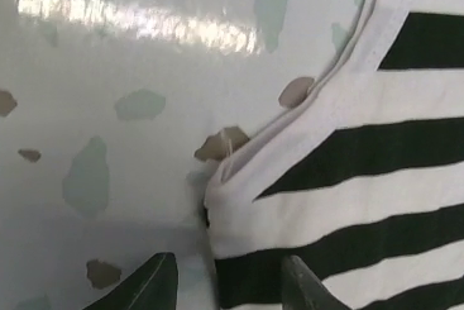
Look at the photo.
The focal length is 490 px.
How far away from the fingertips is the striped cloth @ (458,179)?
11.6 centimetres

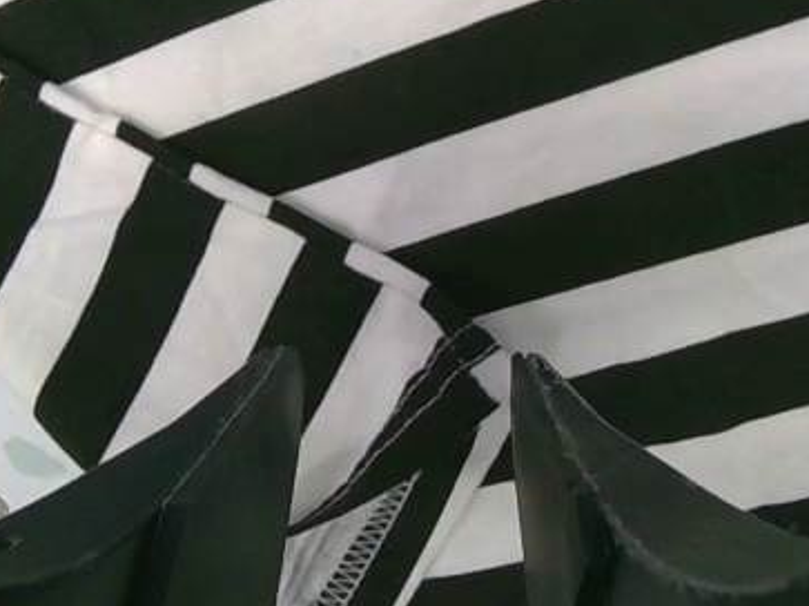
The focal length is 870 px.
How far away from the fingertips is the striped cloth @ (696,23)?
8.6 centimetres

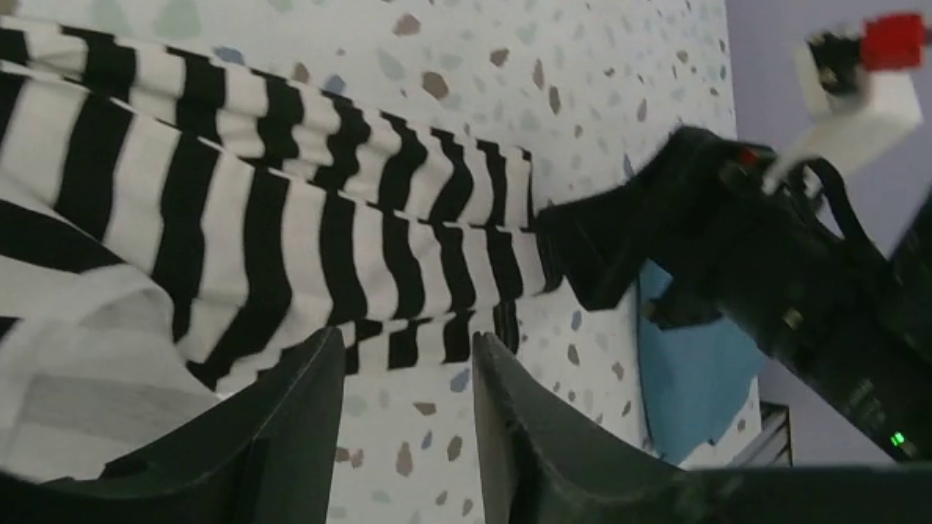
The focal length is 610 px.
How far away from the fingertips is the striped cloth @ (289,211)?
16.3 centimetres

